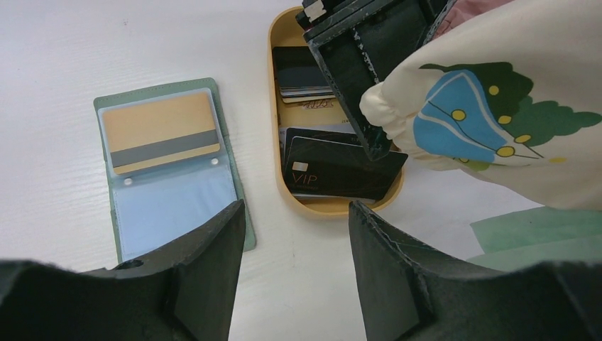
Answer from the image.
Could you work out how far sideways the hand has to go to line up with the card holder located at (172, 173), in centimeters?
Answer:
Best guess: 10.4 centimeters left.
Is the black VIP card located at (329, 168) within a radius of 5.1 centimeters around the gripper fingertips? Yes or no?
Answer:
No
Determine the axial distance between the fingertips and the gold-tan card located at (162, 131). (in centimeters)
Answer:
Looks like 10.5 centimeters.
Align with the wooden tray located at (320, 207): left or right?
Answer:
The answer is right.
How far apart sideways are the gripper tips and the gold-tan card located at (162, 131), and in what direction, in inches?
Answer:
From here, 4.4 inches left.
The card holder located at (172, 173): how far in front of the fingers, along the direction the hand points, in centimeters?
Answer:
About 7.8 centimeters, forward only.
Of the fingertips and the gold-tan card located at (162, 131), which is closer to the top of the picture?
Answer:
The gold-tan card located at (162, 131) is closer to the top edge than the fingertips.
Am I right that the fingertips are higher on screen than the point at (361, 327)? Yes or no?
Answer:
Yes.
